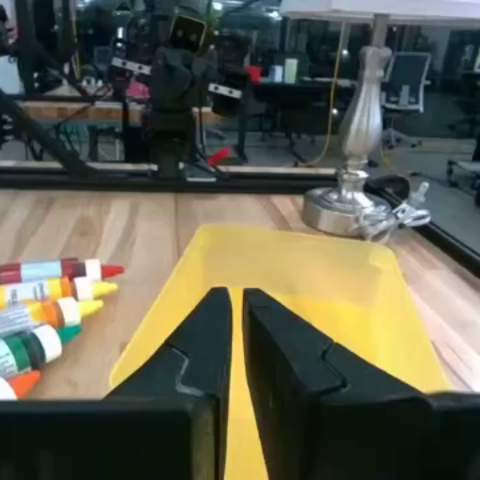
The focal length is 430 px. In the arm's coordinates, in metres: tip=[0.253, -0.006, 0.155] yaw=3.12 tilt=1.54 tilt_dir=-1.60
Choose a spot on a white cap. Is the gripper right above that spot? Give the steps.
White cap: pixel (47, 334)
Where the gripper would land: below the picture
Offset right in the picture ≈ -0.127 m
Offset up in the picture ≈ 0.181 m
Picture right, in the arm's axes = (cos(yaw), sin(yaw)) = (cos(3.12), sin(3.12)) = (-1.000, 0.022)
Picture up, in the arm's axes = (-sin(yaw), cos(yaw)) = (-0.022, -1.000)
Move = offset right · picture right + offset up · picture up = -0.127 · (-1.000, 0.022) + 0.181 · (-0.022, -1.000) = (0.123, -0.184) m
New position = tip + move = (0.253, -0.006) + (0.123, -0.184) = (0.376, -0.190) m
Distance to move = √(0.123² + (-0.184)²) = 0.221 m
Lined up (within 0.02 m)? 0.221 ≥ 0.02, so no
